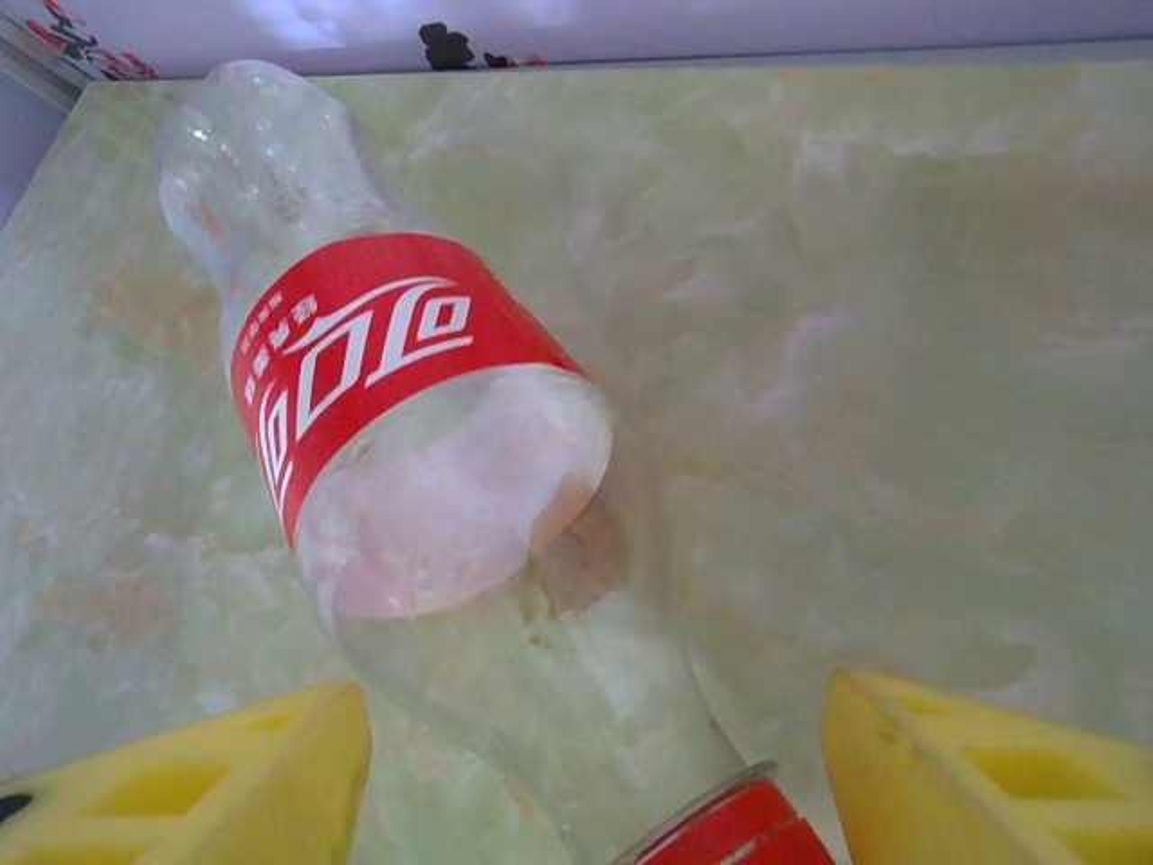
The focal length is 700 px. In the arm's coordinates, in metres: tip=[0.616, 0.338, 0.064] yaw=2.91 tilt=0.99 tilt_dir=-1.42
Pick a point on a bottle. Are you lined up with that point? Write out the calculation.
Bottle: pixel (465, 503)
Where the gripper would land if it went straight down: (594, 708)
Gap right in the picture ≈ -0.010 m
Gap up in the picture ≈ 0.026 m
Picture right, in the arm's axes = (cos(yaw), sin(yaw)) = (cos(2.91), sin(2.91)) = (-0.973, 0.230)
Picture up, in the arm's axes = (-sin(yaw), cos(yaw)) = (-0.230, -0.973)
Move = gap right × picture right + gap up × picture up = -0.010 × (-0.973, 0.230) + 0.026 × (-0.230, -0.973) = (0.004, -0.028) m
Goal = tip + move = (0.616, 0.338) + (0.004, -0.028) = (0.620, 0.310) m
Length of the move = √(0.004² + (-0.028)²) = 0.028 m
Lined up (within 0.02 m)? 0.028 ≥ 0.02, so no
